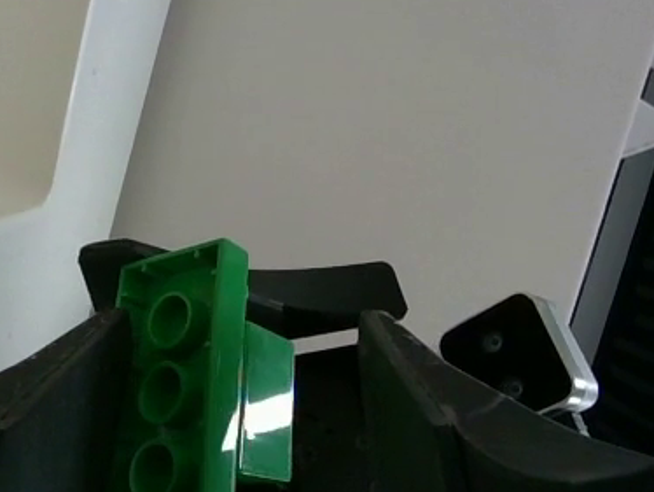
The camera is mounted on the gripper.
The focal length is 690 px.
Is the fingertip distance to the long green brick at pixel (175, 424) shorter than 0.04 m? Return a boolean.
true

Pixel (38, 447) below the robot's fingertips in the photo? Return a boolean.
true

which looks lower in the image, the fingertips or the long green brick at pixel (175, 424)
the long green brick at pixel (175, 424)

